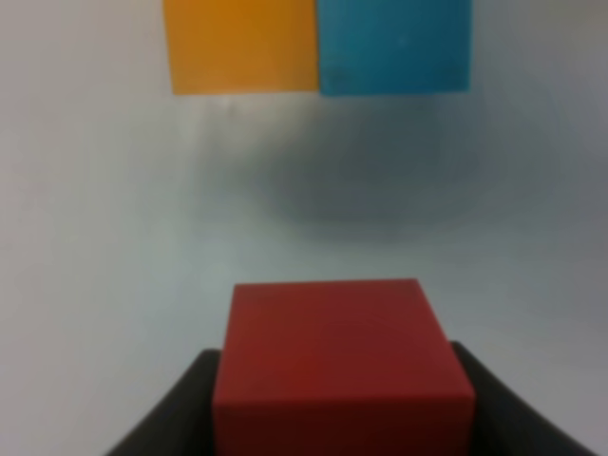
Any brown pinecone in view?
no
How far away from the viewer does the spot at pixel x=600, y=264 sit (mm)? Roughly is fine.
196mm
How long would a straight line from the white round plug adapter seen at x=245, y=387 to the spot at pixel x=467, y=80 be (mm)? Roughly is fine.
not visible
